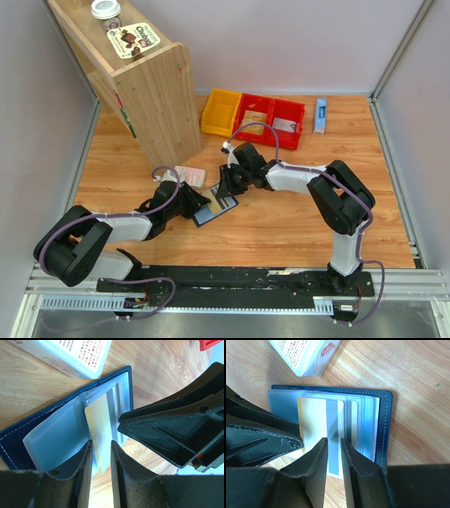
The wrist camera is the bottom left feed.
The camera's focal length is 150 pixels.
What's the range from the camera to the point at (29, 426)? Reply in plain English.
Roughly 10.6 centimetres.

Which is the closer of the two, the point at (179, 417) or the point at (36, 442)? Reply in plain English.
I'd say the point at (36, 442).

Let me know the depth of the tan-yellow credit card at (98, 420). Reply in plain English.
Estimated at 15.0 centimetres.

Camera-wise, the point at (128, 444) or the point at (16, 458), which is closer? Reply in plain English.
That would be the point at (16, 458).

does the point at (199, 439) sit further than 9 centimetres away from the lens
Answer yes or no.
Yes

